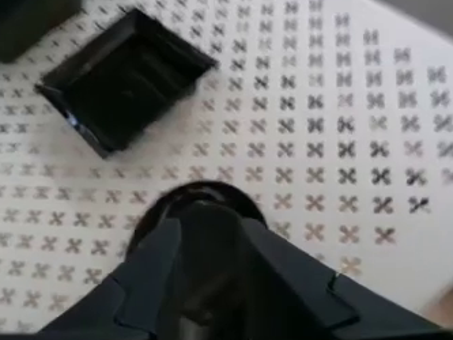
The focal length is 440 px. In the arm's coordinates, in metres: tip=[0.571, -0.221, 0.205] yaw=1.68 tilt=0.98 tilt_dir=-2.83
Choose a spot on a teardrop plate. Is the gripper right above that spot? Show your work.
Teardrop plate: pixel (199, 216)
Where the gripper would land: (236, 275)
Error right in the picture ≈ -0.012 m
Error up in the picture ≈ 0.023 m
Picture right, in the arm's axes = (cos(yaw), sin(yaw)) = (cos(1.68), sin(1.68)) = (-0.109, 0.994)
Picture up, in the arm's axes = (-sin(yaw), cos(yaw)) = (-0.994, -0.109)
Move = error right × picture right + error up × picture up = -0.012 × (-0.109, 0.994) + 0.023 × (-0.994, -0.109) = (-0.022, -0.014) m
New position = tip + move = (0.571, -0.221) + (-0.022, -0.014) = (0.549, -0.235) m
Length of the move = √((-0.022)² + (-0.014)²) = 0.026 m
Lined up (within 0.02 m)? 0.026 ≥ 0.02, so no
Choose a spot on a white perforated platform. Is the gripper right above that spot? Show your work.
White perforated platform: pixel (396, 129)
Where the gripper would land: (236, 275)
Error right in the picture ≈ 0.061 m
Error up in the picture ≈ 0.057 m
Picture right, in the arm's axes = (cos(yaw), sin(yaw)) = (cos(1.68), sin(1.68)) = (-0.109, 0.994)
Picture up, in the arm's axes = (-sin(yaw), cos(yaw)) = (-0.994, -0.109)
Move = error right × picture right + error up × picture up = 0.061 × (-0.109, 0.994) + 0.057 × (-0.994, -0.109) = (-0.063, 0.054) m
New position = tip + move = (0.571, -0.221) + (-0.063, 0.054) = (0.508, -0.167) m
Length of the move = √((-0.063)² + 0.054²) = 0.083 m
Lined up (within 0.02 m)? 0.083 ≥ 0.02, so no
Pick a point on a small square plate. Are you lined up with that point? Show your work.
Small square plate: pixel (127, 78)
Where the gripper would land: (236, 275)
Error right in the picture ≈ -0.044 m
Error up in the picture ≈ 0.098 m
Picture right, in the arm's axes = (cos(yaw), sin(yaw)) = (cos(1.68), sin(1.68)) = (-0.109, 0.994)
Picture up, in the arm's axes = (-sin(yaw), cos(yaw)) = (-0.994, -0.109)
Move = error right × picture right + error up × picture up = -0.044 × (-0.109, 0.994) + 0.098 × (-0.994, -0.109) = (-0.093, -0.054) m
New position = tip + move = (0.571, -0.221) + (-0.093, -0.054) = (0.478, -0.275) m
Length of the move = √((-0.093)² + (-0.054)²) = 0.108 m
Lined up (within 0.02 m)? 0.108 ≥ 0.02, so no
